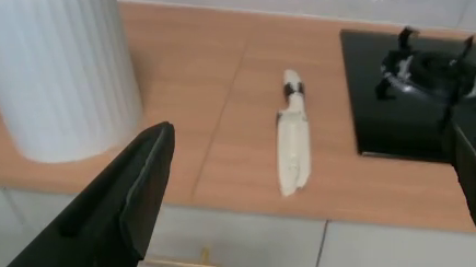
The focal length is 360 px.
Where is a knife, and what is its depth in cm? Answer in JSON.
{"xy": [291, 118], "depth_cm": 50.7}
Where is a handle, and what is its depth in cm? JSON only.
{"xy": [158, 262], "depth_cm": 49.2}
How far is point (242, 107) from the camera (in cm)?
54.5
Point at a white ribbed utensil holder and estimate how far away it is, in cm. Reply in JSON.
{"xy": [43, 26], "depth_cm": 33.0}
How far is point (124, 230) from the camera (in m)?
0.087
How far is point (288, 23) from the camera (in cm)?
83.6
